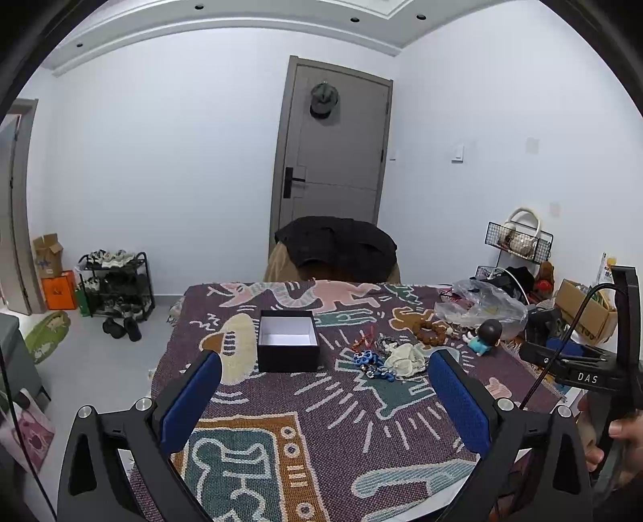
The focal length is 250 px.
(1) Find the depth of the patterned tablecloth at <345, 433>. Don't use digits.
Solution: one foot
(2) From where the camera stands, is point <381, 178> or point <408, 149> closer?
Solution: point <408, 149>
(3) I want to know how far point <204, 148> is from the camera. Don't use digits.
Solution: five feet
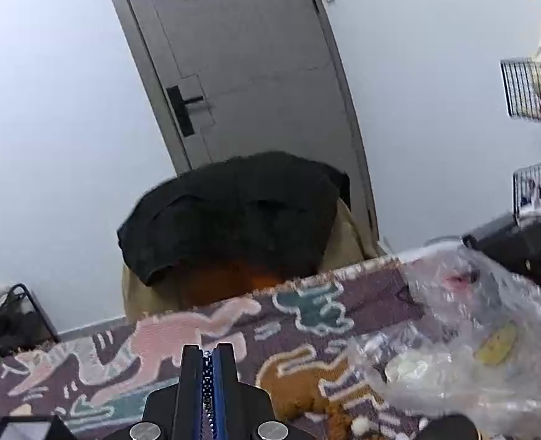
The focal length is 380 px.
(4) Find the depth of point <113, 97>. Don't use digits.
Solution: five feet
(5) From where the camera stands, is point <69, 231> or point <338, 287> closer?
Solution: point <338, 287>
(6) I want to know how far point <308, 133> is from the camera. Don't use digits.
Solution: six feet
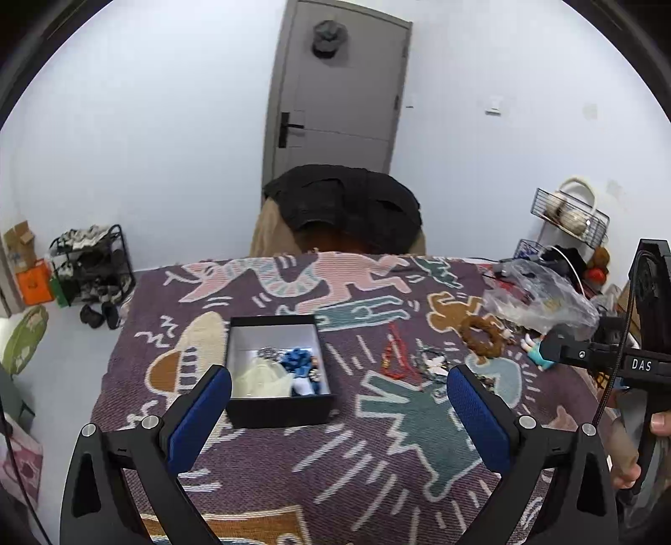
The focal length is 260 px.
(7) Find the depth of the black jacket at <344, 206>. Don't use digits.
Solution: two feet
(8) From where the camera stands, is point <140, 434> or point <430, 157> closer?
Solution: point <140, 434>
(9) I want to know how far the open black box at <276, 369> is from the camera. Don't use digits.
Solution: one foot
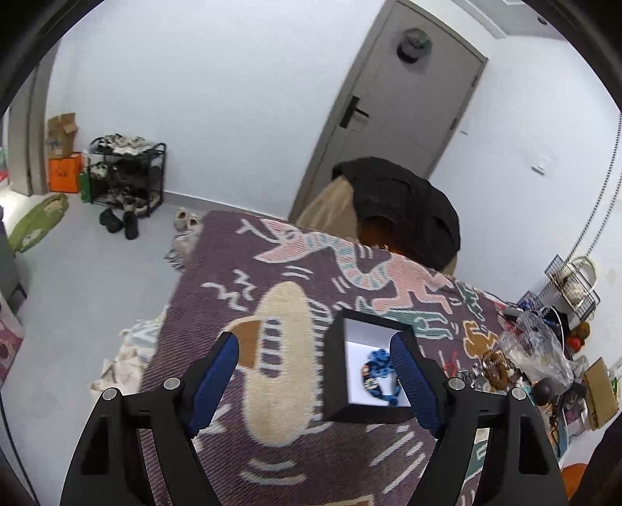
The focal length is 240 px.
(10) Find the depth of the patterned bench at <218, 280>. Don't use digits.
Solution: one foot
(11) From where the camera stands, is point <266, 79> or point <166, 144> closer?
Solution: point <266, 79>
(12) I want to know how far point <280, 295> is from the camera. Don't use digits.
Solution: one foot
